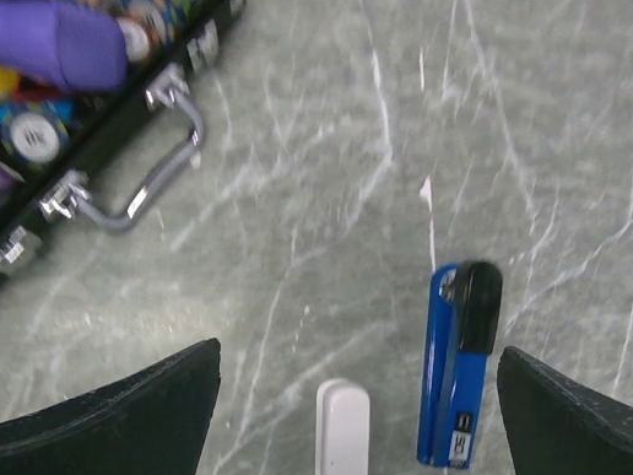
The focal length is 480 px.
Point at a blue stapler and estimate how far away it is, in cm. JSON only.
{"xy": [466, 290], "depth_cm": 32.0}
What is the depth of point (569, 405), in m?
0.09
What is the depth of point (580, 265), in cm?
41.4
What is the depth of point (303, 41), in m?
0.38
